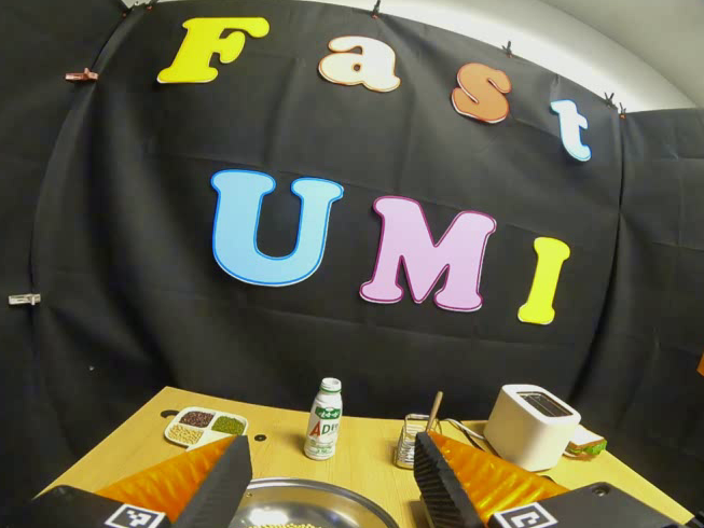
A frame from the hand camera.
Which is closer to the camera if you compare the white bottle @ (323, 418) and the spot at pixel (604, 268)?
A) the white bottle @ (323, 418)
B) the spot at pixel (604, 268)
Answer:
A
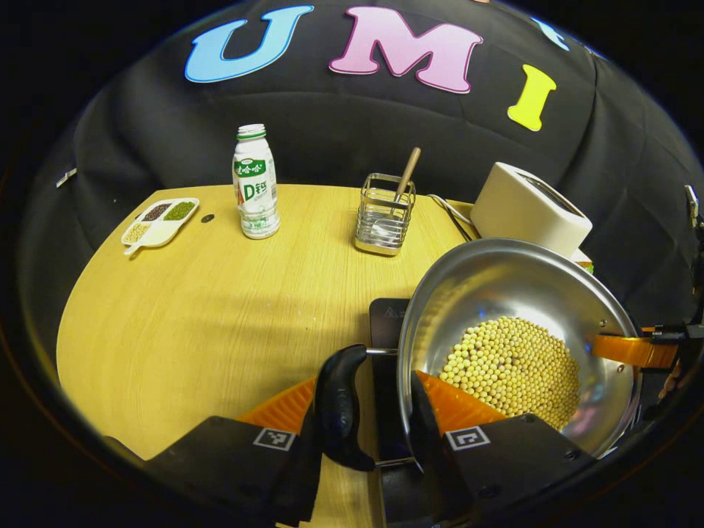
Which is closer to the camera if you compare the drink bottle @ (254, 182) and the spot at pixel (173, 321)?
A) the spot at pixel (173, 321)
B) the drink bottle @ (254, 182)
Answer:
A
